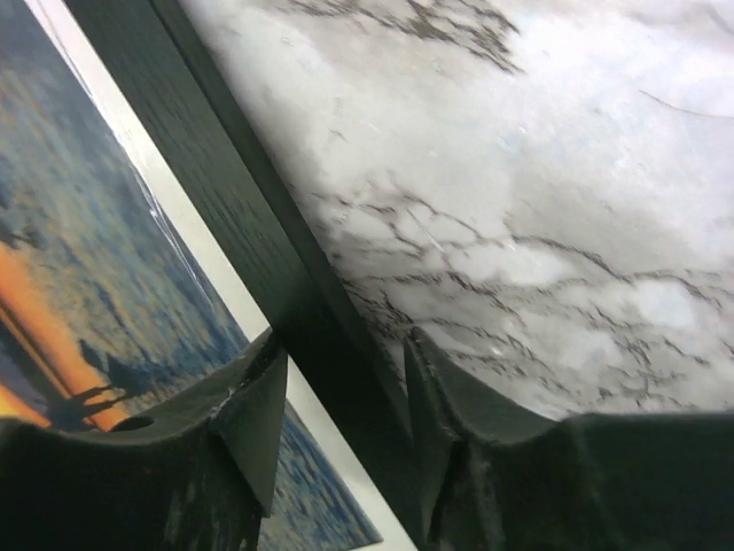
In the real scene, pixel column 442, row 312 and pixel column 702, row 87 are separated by 0.091 meters, point to point.
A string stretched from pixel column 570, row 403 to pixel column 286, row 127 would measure 0.128 meters.
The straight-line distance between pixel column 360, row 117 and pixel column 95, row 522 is 0.114 meters.
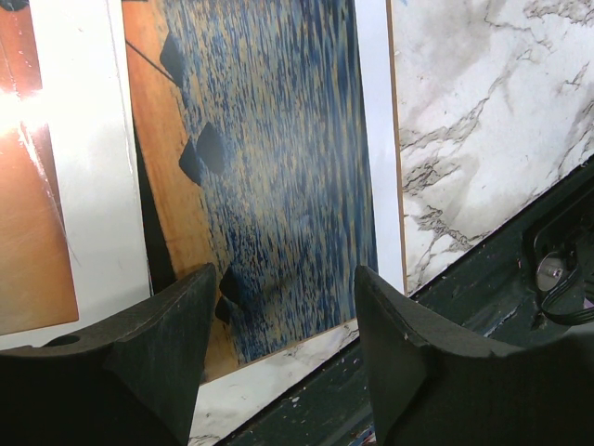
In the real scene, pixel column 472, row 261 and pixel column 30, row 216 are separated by 0.230 meters, point to point.
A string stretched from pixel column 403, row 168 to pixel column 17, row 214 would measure 0.163 meters.
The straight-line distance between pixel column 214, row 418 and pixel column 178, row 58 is 0.158 meters.
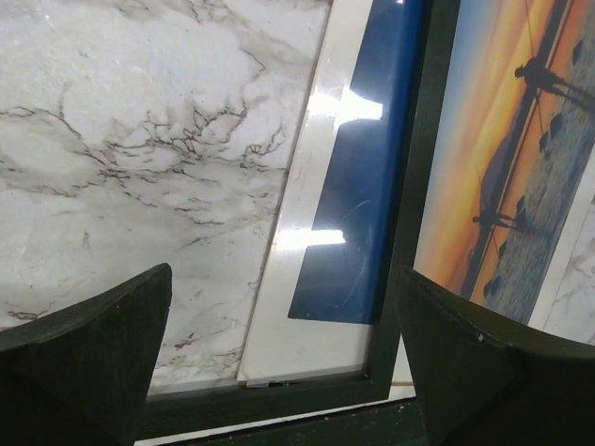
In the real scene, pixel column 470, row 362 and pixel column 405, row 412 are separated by 0.286 meters, point to point.
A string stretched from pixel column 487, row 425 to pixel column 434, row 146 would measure 0.206 meters.
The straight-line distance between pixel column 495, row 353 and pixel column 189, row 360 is 0.212 meters.
